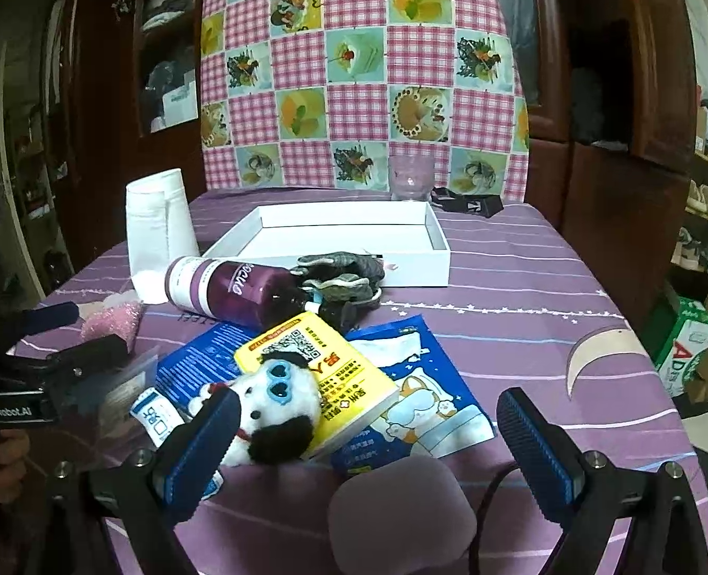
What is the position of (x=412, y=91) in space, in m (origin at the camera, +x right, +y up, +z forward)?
(0.106, 0.373, 0.520)

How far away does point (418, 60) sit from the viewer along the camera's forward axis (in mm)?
475

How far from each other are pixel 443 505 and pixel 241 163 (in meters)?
0.788

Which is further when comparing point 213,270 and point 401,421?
point 213,270

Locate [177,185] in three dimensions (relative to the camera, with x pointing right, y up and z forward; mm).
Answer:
(-200, 116, 312)

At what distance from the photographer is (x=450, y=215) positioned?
0.525 metres

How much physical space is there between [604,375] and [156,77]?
118.4 centimetres

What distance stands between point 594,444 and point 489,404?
0.264ft

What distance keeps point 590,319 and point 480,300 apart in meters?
0.118

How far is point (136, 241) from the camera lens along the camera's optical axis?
12.03 inches

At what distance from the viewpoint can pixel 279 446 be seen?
0.130m

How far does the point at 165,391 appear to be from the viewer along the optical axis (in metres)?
0.206

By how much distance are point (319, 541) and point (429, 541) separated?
53mm

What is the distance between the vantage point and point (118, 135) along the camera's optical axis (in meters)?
0.756

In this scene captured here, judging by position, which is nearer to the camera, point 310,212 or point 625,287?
point 310,212

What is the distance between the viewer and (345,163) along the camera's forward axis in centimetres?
66.2

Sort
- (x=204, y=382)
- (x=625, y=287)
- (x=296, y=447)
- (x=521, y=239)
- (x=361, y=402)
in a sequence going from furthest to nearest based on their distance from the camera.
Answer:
(x=625, y=287) → (x=521, y=239) → (x=204, y=382) → (x=361, y=402) → (x=296, y=447)

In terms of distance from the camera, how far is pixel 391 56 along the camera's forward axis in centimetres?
48.3

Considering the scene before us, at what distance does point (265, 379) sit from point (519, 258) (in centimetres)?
34.5

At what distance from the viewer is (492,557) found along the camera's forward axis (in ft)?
0.331

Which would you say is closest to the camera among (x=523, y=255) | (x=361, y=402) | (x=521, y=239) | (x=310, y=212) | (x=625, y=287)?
(x=361, y=402)

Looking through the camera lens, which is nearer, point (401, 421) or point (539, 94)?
point (401, 421)

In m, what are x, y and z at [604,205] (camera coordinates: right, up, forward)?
(0.554, 0.191, 0.541)
